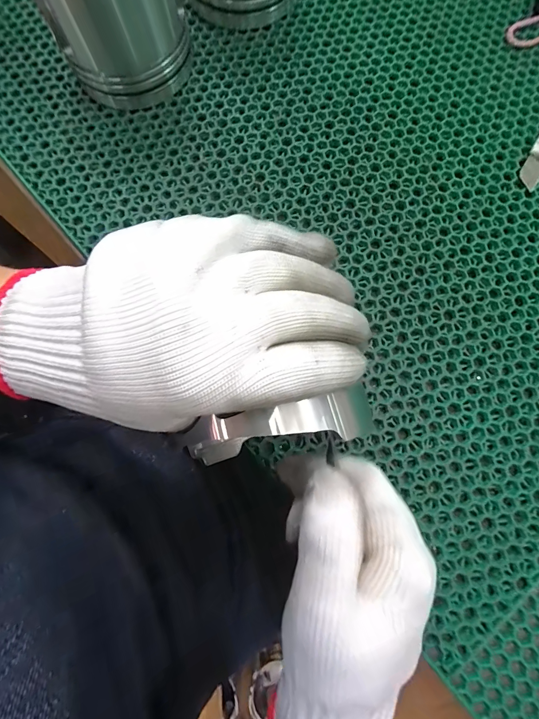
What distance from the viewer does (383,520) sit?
134 mm

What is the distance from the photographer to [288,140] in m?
0.289

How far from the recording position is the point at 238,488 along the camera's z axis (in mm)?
330

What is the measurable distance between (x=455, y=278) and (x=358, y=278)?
79mm

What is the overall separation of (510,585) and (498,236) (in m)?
0.266

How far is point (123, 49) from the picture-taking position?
262mm

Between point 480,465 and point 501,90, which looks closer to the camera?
point 480,465

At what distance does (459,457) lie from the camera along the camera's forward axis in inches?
9.56

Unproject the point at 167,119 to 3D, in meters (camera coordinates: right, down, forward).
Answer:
(-0.095, -0.222, 0.293)

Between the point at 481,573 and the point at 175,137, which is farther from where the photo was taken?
the point at 175,137

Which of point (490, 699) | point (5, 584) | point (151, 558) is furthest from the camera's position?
point (151, 558)

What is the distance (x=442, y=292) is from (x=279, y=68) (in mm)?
262

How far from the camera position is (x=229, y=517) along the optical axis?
31.8 cm

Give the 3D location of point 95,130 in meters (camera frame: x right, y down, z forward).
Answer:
(-0.161, -0.211, 0.291)

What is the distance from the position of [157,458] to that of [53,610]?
185mm

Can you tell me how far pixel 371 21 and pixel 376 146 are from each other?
0.461ft

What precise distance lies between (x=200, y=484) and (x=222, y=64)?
1.344 ft

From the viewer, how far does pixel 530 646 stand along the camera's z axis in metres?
0.223

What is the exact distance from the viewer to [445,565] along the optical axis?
9.12 inches

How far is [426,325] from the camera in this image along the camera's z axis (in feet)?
0.854

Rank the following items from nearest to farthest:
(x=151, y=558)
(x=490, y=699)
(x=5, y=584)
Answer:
1. (x=5, y=584)
2. (x=490, y=699)
3. (x=151, y=558)

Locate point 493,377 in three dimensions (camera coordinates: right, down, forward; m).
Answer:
(0.172, 0.014, 0.252)

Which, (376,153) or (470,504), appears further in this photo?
(376,153)
